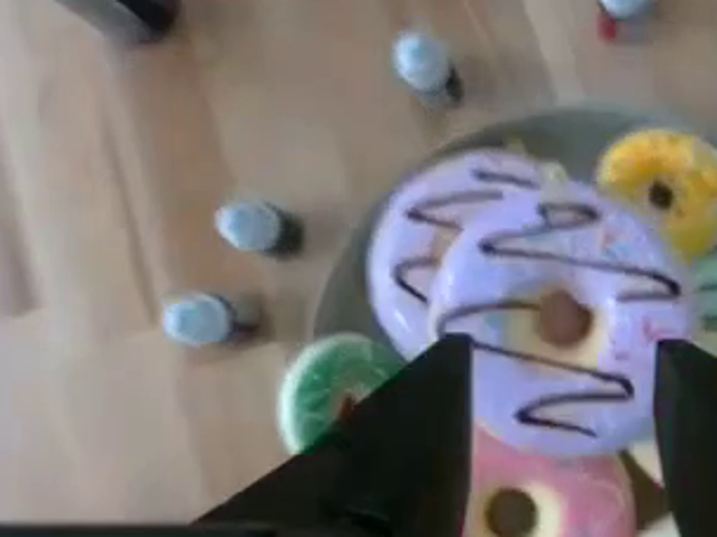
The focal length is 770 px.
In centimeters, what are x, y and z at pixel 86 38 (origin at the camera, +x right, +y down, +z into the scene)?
(-11.1, -9.6, 34.3)

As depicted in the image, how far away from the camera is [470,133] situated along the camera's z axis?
26.9 centimetres

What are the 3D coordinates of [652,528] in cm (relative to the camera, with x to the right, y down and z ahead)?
(9.0, 8.1, 22.6)

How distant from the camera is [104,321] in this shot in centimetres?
32.8

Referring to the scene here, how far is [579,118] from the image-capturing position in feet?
0.857

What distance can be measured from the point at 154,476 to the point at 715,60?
26.7 cm

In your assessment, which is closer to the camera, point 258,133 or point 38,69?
point 258,133

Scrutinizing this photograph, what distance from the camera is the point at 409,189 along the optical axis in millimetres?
266

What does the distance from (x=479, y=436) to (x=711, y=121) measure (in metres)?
0.144

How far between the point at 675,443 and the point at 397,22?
0.246 metres

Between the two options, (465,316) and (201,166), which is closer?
(465,316)

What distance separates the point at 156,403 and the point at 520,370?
16.1cm

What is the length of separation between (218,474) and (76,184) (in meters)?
0.131

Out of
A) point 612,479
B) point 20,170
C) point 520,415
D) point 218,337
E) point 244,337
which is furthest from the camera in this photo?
point 20,170

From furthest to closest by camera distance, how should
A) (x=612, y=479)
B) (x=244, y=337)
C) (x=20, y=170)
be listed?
(x=20, y=170) → (x=244, y=337) → (x=612, y=479)

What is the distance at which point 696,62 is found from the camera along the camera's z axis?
26.8cm

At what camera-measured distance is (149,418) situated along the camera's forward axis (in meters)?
0.318

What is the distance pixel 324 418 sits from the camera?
257mm

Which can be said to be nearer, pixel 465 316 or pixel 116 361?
pixel 465 316

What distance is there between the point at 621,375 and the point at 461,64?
0.145 metres

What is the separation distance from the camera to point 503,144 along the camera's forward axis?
0.268m

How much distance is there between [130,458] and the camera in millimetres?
319

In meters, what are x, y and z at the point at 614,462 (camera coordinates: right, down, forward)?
(0.083, 0.063, 0.238)
